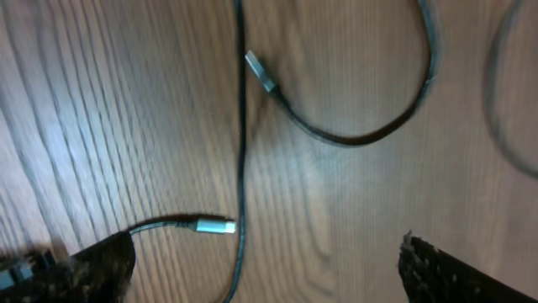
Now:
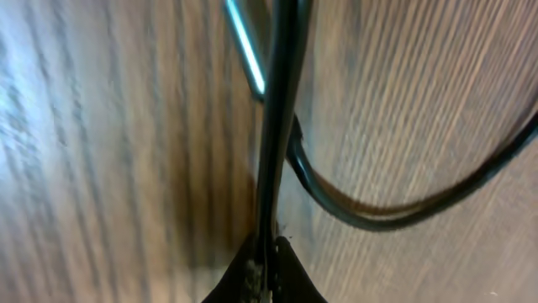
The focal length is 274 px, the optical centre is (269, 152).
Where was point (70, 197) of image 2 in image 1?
[212, 143]
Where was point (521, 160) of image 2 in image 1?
[444, 99]
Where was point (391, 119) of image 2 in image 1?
[342, 89]
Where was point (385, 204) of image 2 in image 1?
[357, 135]
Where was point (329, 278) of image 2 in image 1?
[338, 184]
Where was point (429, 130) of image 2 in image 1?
[368, 91]
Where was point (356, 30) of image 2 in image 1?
[311, 56]
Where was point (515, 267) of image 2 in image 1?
[491, 179]
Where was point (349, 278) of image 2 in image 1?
[351, 185]
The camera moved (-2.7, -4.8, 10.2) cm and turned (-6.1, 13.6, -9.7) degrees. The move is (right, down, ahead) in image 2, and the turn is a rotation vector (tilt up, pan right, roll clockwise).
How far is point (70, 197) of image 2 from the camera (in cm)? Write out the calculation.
In image 1: (212, 143)
Lens distortion: small
Without the rotation = (212, 143) rotated by (6.1, -13.6, 9.7) degrees = (144, 95)
Shift in y = 95 - 197 = -102 px
Pixels from centre = 95 - 152 = -57 px
Depth = (focal length × move down - pixels from centre × move ahead) / shift = (274 × (-4.8) - (-57) × 10.2) / (-102) = (-1315.2 - (-581.4)) / (-102) = -733.8 / (-102) = 7.2 cm
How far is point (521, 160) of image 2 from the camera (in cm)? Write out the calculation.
In image 1: (444, 99)
Lens distortion: small
Without the rotation = (444, 99) rotated by (6.1, -13.6, 9.7) degrees = (374, 98)
Shift in x = 374 - 521 = -147 px
Pixels from centre = 374 - 269 = 105 px
Depth = (focal length × move right - pixels from centre × move ahead) / shift = (274 × (-2.7) - 105 × 10.2) / (-147) = (-739.8 - 1071) / (-147) = -1810.8 / (-147) = 12.3 cm
